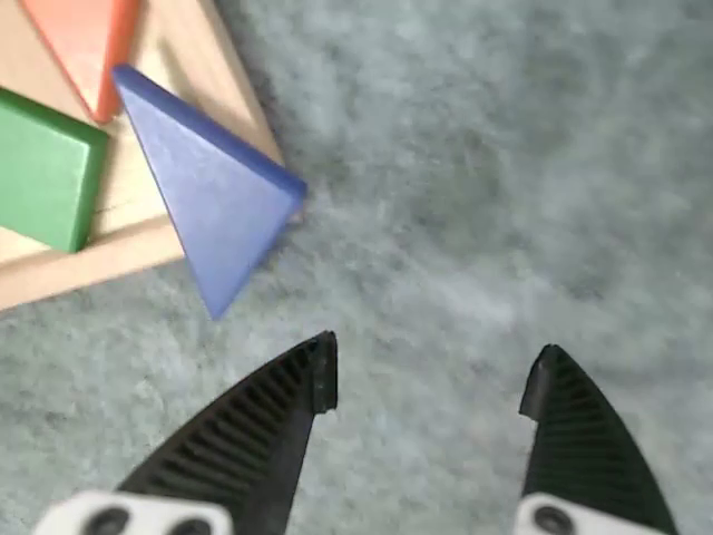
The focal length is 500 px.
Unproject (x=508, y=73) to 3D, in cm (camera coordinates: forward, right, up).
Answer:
(11.7, 3.3, 4.5)

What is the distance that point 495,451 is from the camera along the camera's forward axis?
0.18 meters

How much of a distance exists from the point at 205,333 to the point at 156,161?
0.222 feet

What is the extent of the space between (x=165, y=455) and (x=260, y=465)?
0.02 metres

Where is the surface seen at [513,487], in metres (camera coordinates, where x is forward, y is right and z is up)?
(0.195, 0.056, -0.085)

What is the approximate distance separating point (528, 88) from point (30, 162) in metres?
0.12

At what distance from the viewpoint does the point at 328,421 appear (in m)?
0.18

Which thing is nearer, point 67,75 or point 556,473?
point 556,473

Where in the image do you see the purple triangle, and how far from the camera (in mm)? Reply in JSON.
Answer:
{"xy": [213, 194], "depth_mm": 116}

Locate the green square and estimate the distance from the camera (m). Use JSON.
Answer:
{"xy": [39, 167], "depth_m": 0.126}

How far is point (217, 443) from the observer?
0.293 ft

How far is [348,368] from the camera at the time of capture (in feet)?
0.55

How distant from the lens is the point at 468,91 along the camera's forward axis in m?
0.12

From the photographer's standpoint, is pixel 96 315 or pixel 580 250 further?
pixel 96 315

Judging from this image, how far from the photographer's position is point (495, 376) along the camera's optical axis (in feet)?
0.54

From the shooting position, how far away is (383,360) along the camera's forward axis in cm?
16.5

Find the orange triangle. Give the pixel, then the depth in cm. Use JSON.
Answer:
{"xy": [89, 39], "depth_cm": 11.0}

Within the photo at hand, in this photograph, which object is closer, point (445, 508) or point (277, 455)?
point (277, 455)

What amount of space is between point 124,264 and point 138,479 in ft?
0.25

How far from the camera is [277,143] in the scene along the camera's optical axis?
0.13 meters
